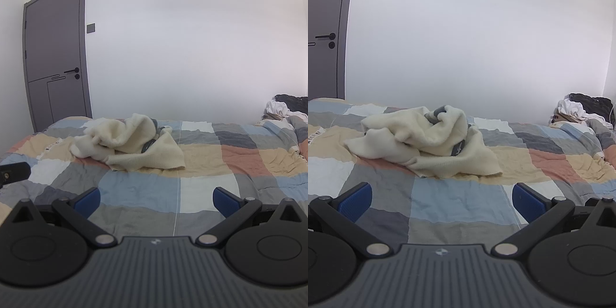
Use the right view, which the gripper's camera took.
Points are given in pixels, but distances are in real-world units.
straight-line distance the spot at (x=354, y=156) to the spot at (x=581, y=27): 75 inches
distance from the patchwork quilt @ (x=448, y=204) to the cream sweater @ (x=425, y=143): 8 inches
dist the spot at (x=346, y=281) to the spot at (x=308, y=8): 82 inches
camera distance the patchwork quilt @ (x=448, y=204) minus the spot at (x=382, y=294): 20 inches
